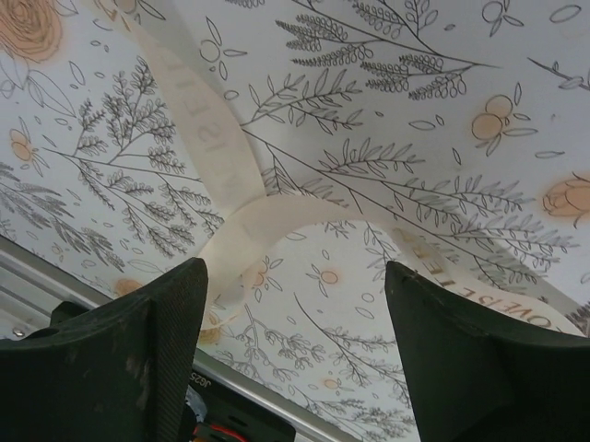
What's the depth of the point at <265, 41> in this frame? No need to be exact.
The depth of the point at <265, 41> is 133 millimetres.

How far back from the lens is the point at <41, 313>? No need to be exact.
In camera coordinates, the point at <41, 313> has a depth of 276 millimetres.

Find the difference in distance from the camera, the point at <164, 234> versus the point at <550, 270>. No need to be exact.
With the point at <550, 270> set to zero depth, the point at <164, 234> sits at 45 millimetres.

Please tell me the depth of the point at <397, 49> as seen from the camera. No need to be exact.
From the lens, the point at <397, 49> is about 124 millimetres away.

